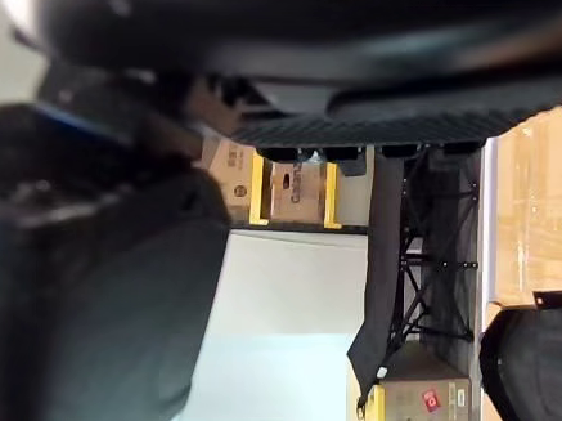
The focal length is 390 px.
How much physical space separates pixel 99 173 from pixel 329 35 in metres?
0.035

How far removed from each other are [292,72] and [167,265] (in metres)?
0.036

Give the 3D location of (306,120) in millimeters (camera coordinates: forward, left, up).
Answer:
(69, -5, 16)

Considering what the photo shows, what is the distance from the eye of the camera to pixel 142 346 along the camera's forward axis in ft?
0.212

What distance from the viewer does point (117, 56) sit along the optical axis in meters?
0.055

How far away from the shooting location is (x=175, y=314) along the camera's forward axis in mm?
70

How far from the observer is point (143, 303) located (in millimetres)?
63

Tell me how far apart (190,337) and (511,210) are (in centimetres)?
47.0

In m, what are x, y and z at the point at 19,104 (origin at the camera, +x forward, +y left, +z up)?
(0.061, 0.037, 0.015)

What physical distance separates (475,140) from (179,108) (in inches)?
2.35

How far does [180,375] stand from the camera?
0.250ft

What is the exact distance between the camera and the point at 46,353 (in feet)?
0.167

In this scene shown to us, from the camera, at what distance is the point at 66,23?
0.053m

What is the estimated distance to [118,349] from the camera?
0.200 feet

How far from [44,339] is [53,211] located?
1.6 centimetres

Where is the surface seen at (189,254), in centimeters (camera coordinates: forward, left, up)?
(7.1, 1.6, -0.8)

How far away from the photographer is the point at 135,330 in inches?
2.47
